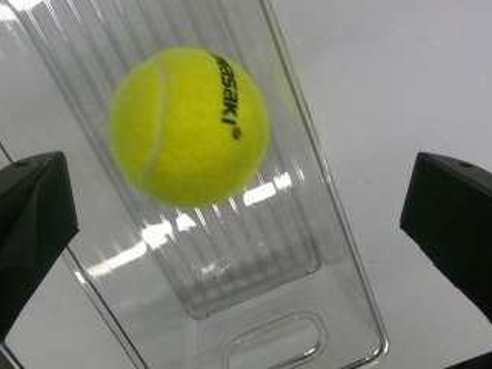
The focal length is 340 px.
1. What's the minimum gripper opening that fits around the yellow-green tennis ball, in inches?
2.3
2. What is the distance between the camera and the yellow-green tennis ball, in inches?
4.5
